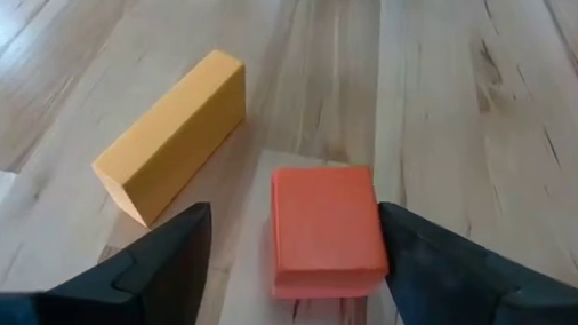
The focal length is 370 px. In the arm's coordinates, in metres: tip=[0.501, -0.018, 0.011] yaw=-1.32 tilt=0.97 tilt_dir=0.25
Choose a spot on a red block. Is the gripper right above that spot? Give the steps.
Red block: at (331, 262)
Where the gripper would land: (298, 221)
Offset right in the image: about 0.007 m
Offset up in the image: about -0.016 m
Image right, in the arm's axes = (cos(yaw), sin(yaw)) = (cos(-1.32), sin(-1.32)) = (0.248, -0.969)
Image up, in the arm's axes = (-sin(yaw), cos(yaw)) = (0.969, 0.248)
Move = offset right * image right + offset up * image up = 0.007 * (0.248, -0.969) + (-0.016) * (0.969, 0.248) = (-0.014, -0.011) m
Target = tip + move = (0.501, -0.018) + (-0.014, -0.011) = (0.487, -0.029) m
Distance to move = sqrt((-0.014)^2 + (-0.011)^2) = 0.018 m
Lined up (within 0.02 m)? 0.018 < 0.02, so yes
